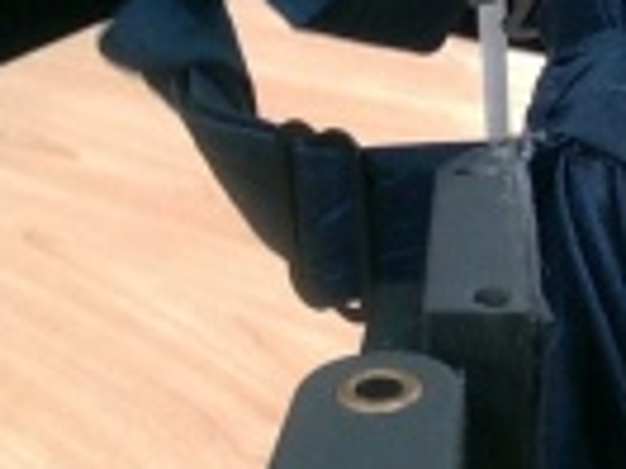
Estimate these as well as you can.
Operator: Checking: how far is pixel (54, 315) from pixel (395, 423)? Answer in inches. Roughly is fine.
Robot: 13 in
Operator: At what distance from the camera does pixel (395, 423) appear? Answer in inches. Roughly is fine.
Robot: 3 in
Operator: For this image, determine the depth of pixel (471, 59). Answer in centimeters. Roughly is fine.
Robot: 53 cm
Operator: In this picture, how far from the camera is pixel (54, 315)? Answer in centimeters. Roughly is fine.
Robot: 39 cm
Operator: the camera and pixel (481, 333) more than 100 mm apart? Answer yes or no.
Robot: no
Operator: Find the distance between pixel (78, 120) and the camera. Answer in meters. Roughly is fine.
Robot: 0.53 m
